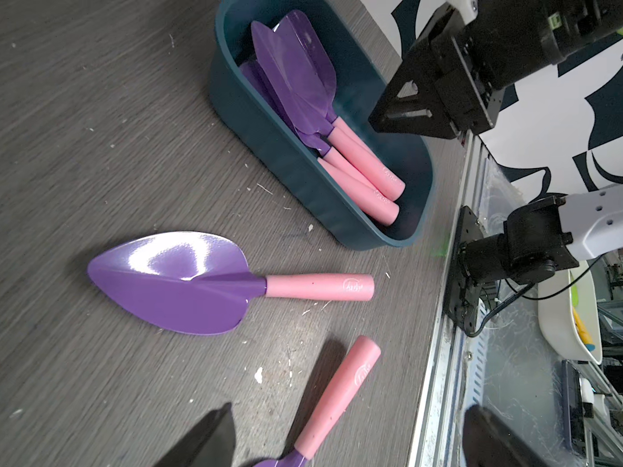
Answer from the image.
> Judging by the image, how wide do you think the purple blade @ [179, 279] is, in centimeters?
About 6.4 cm, judging by the image.
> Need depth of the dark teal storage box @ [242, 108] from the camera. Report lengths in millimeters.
It's 239 mm away.
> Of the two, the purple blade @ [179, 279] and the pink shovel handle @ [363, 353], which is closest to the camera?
The purple blade is closer.
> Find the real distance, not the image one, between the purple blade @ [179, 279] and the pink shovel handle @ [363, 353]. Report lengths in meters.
approx 0.157 m
